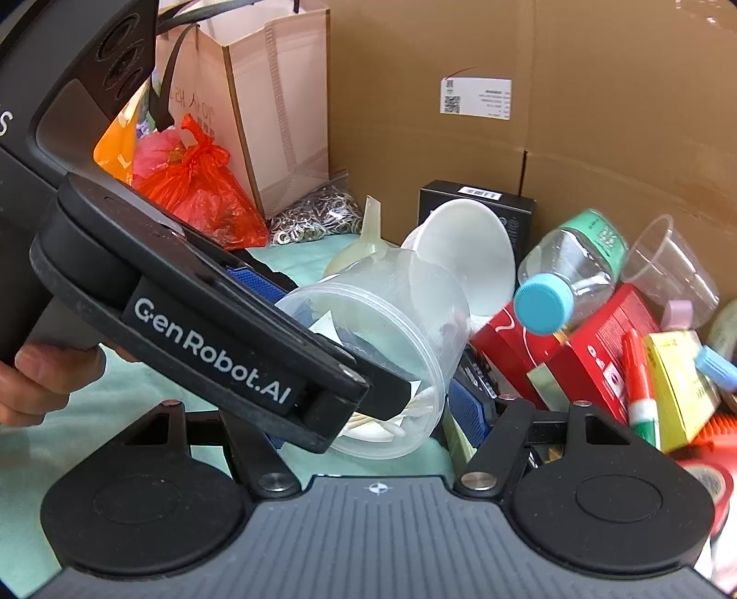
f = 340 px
> Estimate how far the spot at pixel (x=261, y=120) lies from the spot at pixel (x=310, y=208) in the physical scene. A rough figure will do.
~16 centimetres
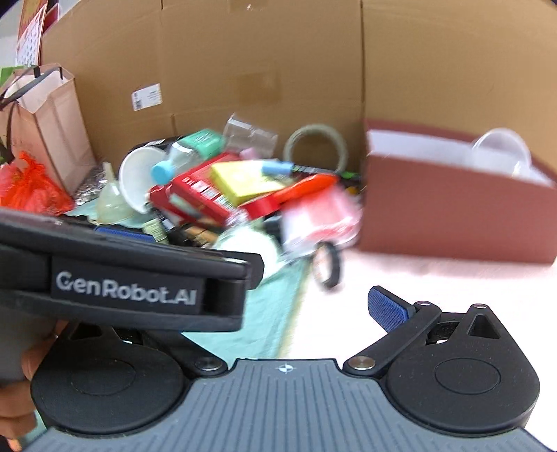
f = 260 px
> Estimate how far the spot at pixel (x=416, y=141) lies from the spot at pixel (x=277, y=108) in the physical scene. A rough figure will do.
~23 centimetres
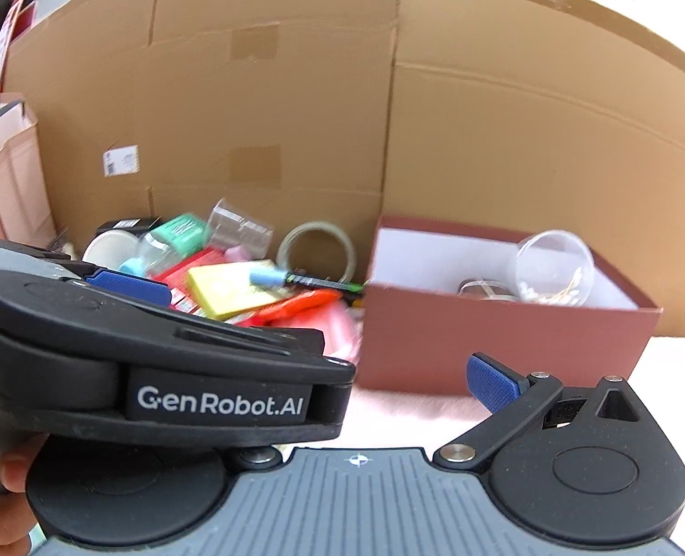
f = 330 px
> Estimate how far the spot at pixel (x=211, y=201) lies from the spot at pixel (x=201, y=234) in the physical scene. A rough figure will do.
~5 centimetres
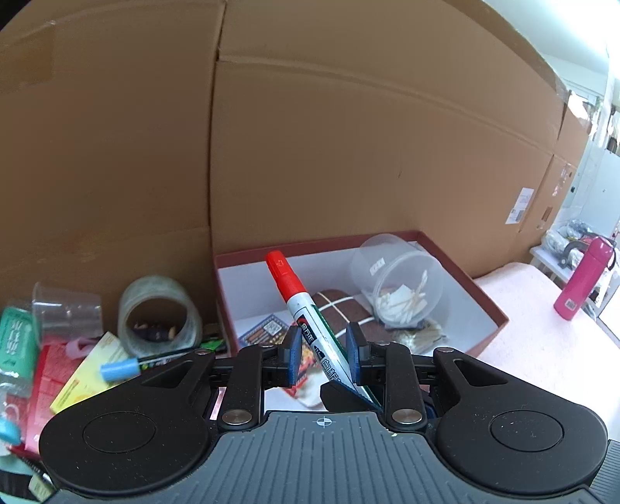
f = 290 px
> Estimate how far the spot at pixel (x=167, y=145) lies from the spot at pixel (x=274, y=76) in the physical scene. A rough figure will do.
~10 centimetres
